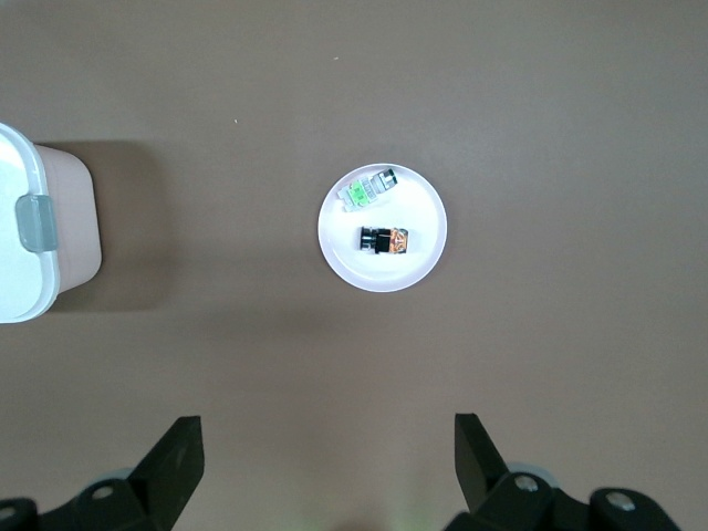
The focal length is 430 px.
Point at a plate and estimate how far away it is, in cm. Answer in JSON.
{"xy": [412, 207], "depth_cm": 62.4}
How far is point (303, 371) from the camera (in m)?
0.672
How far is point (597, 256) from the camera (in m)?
0.626
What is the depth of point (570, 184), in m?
0.611
